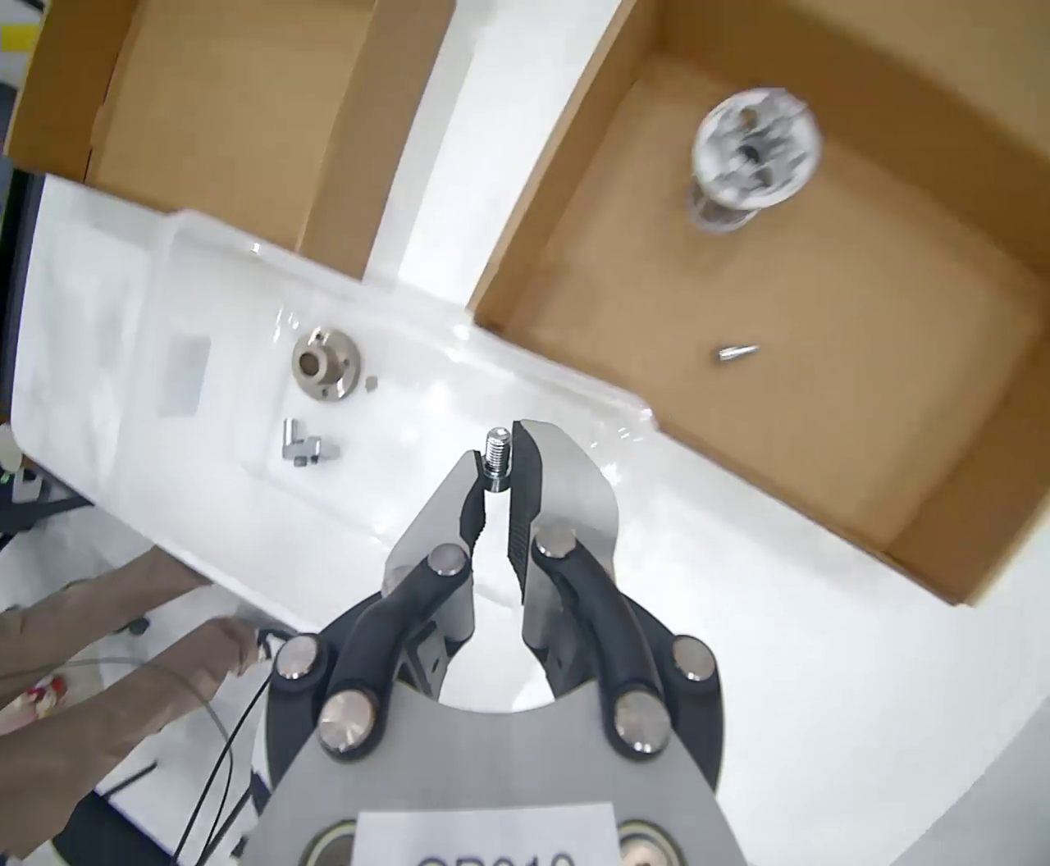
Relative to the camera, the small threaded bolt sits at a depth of 13 centimetres.
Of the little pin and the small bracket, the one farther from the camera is the small bracket.
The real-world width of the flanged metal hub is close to 5 centimetres.
